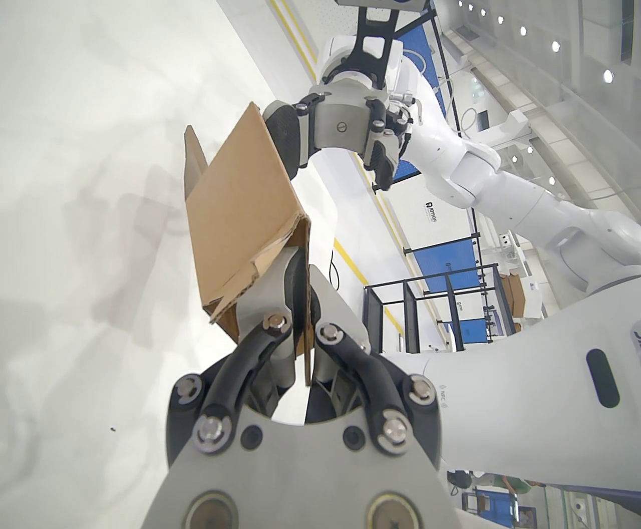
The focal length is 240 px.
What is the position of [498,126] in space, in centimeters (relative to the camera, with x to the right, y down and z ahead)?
(353.0, -259.8, 415.3)

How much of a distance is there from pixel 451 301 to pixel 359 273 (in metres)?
0.80

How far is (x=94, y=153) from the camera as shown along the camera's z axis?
210mm

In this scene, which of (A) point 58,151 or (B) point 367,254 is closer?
(A) point 58,151

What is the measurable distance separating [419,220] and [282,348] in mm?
3792

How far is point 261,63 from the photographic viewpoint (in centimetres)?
162.6

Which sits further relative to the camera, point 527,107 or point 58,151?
point 527,107

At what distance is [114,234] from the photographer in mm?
215

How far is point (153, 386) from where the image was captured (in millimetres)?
216

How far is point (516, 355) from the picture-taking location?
363 millimetres

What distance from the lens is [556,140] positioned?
3711 millimetres

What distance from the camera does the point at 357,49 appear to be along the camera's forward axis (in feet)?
0.71

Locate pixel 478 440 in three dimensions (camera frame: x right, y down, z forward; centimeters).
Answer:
(27.5, 27.4, 35.8)

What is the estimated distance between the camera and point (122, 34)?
0.800ft

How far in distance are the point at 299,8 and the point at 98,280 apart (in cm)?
302.2

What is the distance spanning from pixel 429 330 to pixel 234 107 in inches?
160.41

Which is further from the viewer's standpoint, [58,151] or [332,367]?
[58,151]

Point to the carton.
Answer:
[240,211]
